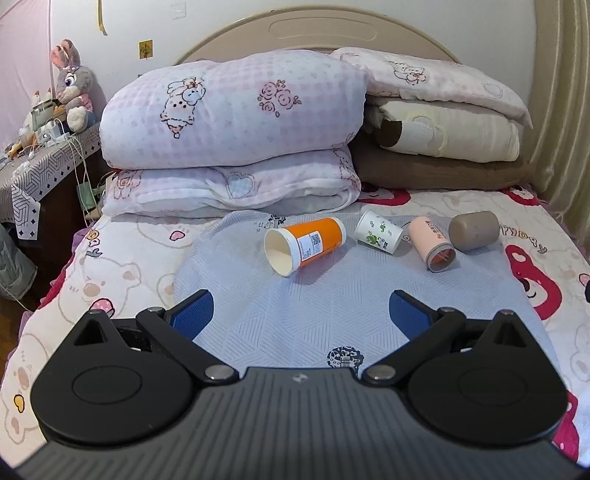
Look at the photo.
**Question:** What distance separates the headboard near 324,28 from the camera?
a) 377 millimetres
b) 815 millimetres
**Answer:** b

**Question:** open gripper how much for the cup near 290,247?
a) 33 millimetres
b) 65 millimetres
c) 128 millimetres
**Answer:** b

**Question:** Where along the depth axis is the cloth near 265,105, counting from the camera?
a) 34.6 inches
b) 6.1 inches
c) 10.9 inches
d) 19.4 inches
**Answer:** d

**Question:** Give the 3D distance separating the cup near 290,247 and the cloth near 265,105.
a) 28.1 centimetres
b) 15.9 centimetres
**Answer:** a

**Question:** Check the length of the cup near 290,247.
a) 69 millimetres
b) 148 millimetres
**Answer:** b

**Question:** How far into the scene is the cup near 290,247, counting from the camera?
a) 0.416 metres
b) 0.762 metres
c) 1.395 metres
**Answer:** a

